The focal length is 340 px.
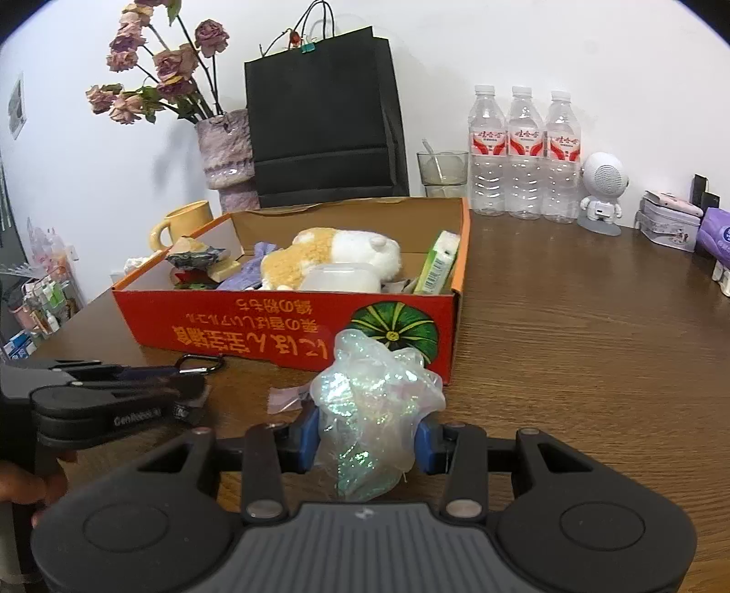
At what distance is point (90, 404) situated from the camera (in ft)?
0.372

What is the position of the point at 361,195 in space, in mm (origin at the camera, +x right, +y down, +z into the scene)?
(-8, -213, 514)

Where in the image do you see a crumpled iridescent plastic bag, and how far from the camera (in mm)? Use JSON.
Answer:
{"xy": [370, 402], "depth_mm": 122}

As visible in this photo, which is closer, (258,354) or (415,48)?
(258,354)

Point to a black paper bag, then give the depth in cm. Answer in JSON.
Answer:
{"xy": [324, 119], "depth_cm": 46.1}

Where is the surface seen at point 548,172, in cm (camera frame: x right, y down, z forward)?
(29.3, -25.1, 44.7)

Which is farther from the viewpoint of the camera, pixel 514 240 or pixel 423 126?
pixel 423 126

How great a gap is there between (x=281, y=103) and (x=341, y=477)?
1.875 ft

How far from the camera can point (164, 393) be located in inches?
6.32

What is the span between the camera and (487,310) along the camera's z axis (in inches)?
11.61

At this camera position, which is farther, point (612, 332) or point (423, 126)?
point (423, 126)

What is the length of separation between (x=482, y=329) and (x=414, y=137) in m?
0.436

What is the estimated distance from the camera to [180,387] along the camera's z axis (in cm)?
19.3

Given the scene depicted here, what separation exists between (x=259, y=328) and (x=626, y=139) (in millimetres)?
642

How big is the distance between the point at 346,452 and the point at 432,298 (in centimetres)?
10.0

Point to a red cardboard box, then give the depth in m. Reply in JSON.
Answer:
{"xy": [292, 326], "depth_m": 0.225}

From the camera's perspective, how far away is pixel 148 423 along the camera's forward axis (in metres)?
0.145

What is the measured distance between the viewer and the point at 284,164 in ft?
1.725

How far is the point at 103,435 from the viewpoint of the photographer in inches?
4.55

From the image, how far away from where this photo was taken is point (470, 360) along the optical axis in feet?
0.797
